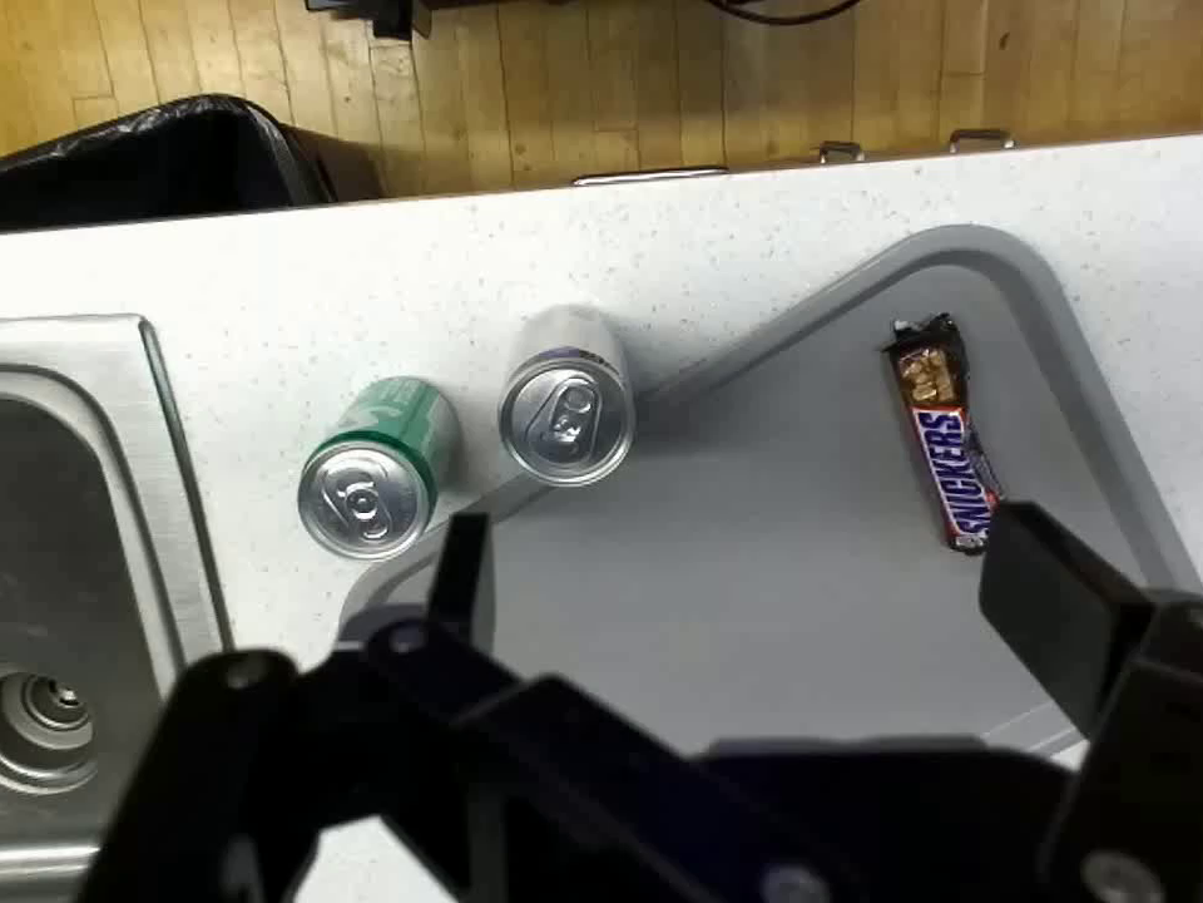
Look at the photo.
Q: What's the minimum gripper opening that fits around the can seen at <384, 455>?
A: 5.0 cm
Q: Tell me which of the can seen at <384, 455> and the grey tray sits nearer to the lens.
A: the can
